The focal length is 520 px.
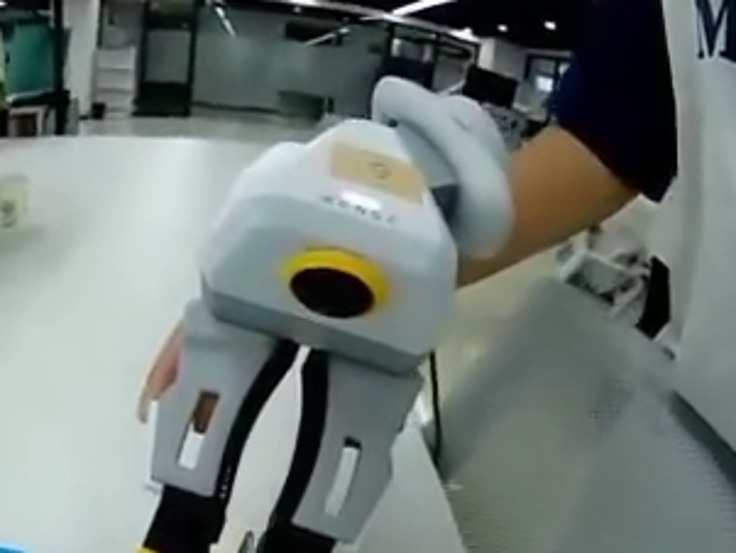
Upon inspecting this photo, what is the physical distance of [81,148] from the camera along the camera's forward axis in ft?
4.138

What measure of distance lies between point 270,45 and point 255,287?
20.827ft

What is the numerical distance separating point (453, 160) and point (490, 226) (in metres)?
0.022

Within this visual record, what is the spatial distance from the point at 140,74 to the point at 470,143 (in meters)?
6.463

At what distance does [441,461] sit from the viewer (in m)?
0.386

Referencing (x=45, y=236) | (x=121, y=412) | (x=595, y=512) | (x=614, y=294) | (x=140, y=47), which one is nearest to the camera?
(x=595, y=512)

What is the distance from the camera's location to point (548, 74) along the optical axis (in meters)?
5.688

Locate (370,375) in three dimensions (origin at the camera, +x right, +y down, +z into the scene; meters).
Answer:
(0.001, 0.034, 0.178)

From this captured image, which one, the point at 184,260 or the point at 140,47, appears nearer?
the point at 184,260

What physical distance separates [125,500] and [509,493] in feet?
0.850

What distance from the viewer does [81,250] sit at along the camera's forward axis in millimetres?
605

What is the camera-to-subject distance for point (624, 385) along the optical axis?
306mm

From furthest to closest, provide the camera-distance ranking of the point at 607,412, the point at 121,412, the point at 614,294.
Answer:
the point at 614,294 → the point at 121,412 → the point at 607,412

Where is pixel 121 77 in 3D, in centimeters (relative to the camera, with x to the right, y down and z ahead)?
(-277.8, -254.5, 541.7)

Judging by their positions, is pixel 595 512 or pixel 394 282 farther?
pixel 595 512

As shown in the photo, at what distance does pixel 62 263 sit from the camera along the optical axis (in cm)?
55.7

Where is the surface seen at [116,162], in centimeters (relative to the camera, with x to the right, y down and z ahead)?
(-59.0, -29.7, 112.7)

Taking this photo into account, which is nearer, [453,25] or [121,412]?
[121,412]

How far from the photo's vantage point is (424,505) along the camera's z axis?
332mm

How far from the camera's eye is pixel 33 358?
1.221 ft

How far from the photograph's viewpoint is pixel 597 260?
6.570 feet

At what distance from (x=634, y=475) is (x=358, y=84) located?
20.786 ft

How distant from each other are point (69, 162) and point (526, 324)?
1.140m
